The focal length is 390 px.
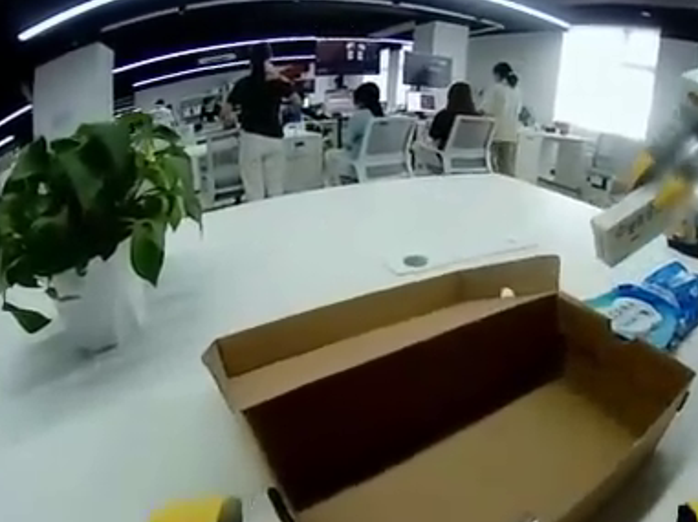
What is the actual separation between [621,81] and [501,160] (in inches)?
93.47

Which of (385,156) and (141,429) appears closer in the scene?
(141,429)

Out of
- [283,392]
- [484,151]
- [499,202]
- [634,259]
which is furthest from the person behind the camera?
[484,151]

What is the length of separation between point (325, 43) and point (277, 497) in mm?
3329

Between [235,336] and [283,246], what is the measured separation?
35.8 cm

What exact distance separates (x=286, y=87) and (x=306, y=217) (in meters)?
2.101

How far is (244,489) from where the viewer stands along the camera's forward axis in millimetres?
256

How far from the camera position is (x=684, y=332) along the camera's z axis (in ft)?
1.175

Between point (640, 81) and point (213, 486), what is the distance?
530.5 centimetres

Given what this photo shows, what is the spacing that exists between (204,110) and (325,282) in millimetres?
5585

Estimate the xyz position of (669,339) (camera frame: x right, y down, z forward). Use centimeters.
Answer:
(34.5, 7.6, 30.9)

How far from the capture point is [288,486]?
0.239 meters

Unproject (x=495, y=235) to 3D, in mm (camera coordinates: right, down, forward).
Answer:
(277, -53, 703)

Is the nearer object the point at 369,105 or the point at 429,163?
the point at 369,105

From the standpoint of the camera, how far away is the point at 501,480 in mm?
232

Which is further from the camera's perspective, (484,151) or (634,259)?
(484,151)

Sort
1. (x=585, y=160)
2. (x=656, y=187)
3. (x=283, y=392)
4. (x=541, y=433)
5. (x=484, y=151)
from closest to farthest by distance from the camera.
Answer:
1. (x=283, y=392)
2. (x=541, y=433)
3. (x=656, y=187)
4. (x=484, y=151)
5. (x=585, y=160)

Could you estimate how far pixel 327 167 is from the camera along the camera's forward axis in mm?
3066

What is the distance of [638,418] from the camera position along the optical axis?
0.238 meters

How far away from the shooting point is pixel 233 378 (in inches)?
13.83

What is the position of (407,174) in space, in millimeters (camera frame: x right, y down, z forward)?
(420, -659, 2887)

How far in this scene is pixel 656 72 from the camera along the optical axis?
3176 mm

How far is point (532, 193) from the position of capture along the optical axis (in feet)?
3.387
